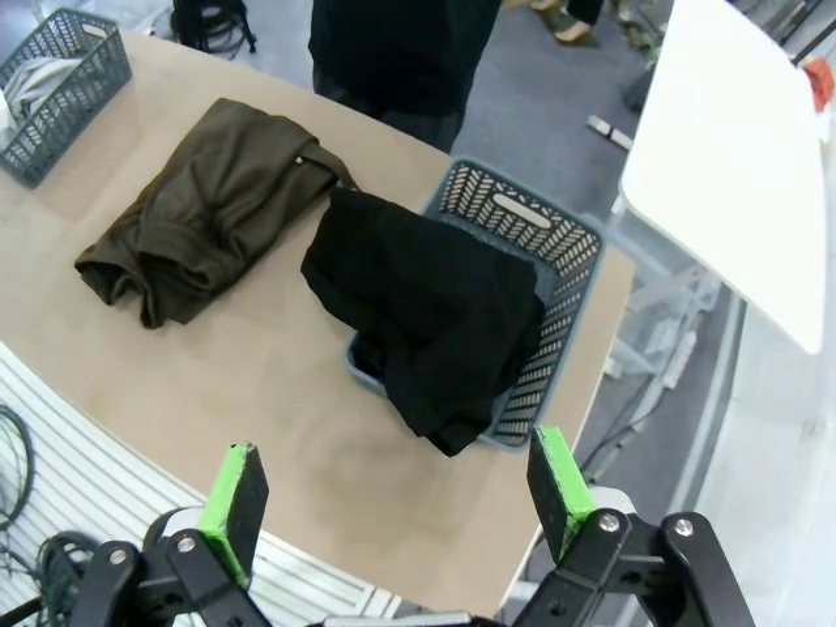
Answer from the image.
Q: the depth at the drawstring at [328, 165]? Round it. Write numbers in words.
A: Sixty centimetres
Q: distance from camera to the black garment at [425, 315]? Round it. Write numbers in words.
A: Forty-four centimetres
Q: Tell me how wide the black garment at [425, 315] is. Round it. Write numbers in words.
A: Eighteen centimetres
